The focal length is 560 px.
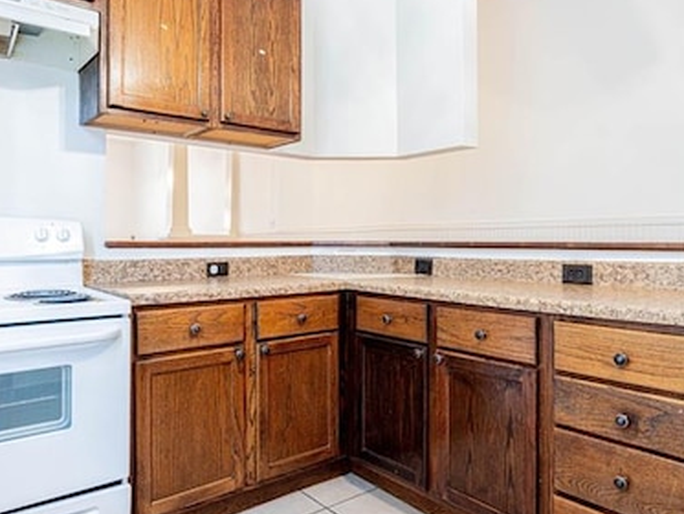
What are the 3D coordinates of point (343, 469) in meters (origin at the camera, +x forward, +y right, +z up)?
(2.54, 0.01, -0.92)

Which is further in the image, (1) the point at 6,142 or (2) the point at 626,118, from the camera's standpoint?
(2) the point at 626,118

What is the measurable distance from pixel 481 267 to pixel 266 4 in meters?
1.53

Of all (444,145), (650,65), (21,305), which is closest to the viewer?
(21,305)

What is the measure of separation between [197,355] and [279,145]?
3.89 feet

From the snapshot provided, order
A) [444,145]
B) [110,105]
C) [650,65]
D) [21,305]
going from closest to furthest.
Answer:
[21,305] < [110,105] < [444,145] < [650,65]

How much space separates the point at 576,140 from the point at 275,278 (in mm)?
2146

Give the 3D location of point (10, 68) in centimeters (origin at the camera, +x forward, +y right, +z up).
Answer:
(208, -124, 71)

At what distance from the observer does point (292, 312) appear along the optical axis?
2286 millimetres

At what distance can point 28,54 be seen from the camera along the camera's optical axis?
2042mm

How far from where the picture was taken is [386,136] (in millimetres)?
2924

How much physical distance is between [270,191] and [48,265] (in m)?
1.43

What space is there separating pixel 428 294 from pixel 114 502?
47.3 inches

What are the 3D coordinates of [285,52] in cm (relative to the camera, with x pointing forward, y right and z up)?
(256, -26, 95)

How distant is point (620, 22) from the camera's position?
324 centimetres

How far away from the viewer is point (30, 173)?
2144mm

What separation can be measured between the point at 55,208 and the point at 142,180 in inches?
16.1

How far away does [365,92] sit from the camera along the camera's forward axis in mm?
2923

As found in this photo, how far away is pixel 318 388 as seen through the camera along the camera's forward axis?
7.84ft

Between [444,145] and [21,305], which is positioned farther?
[444,145]

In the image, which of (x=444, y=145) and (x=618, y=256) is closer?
(x=618, y=256)

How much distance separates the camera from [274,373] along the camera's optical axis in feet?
7.39

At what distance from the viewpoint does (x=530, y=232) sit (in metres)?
3.78
